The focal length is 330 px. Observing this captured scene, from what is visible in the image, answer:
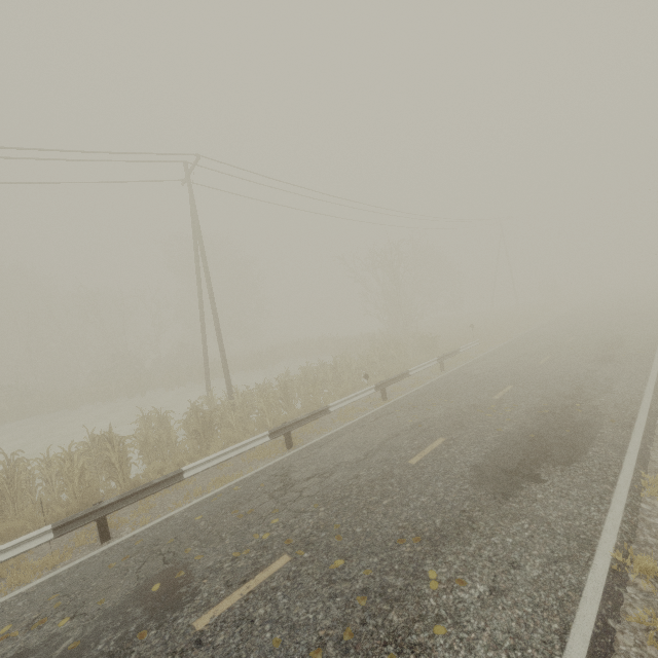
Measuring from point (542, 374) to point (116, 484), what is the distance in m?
15.5

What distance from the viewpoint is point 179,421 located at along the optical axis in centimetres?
1201

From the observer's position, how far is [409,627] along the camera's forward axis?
396 cm

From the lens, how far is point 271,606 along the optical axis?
4.54 metres

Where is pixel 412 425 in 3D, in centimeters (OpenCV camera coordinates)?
(257, 295, 1009)

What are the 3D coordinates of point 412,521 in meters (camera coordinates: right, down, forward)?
(1.47, 3.38, 5.76)

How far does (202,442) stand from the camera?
1162cm

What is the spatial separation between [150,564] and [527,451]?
7980mm

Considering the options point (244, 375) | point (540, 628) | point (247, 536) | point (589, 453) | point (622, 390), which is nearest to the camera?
point (540, 628)

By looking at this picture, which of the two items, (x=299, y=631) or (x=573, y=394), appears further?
(x=573, y=394)

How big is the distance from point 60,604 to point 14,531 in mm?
3716

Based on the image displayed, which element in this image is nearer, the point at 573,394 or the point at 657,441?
the point at 657,441

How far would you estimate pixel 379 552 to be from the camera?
5.18 metres

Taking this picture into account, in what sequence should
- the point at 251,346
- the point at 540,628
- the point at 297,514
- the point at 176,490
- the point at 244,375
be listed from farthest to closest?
the point at 251,346, the point at 244,375, the point at 176,490, the point at 297,514, the point at 540,628

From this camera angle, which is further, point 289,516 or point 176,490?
point 176,490

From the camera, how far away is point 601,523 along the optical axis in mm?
5145

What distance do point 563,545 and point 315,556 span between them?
3.74 meters

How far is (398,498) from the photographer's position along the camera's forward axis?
650 centimetres

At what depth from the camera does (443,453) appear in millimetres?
7957

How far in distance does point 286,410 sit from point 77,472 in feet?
25.4

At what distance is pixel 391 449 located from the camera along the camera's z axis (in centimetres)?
866
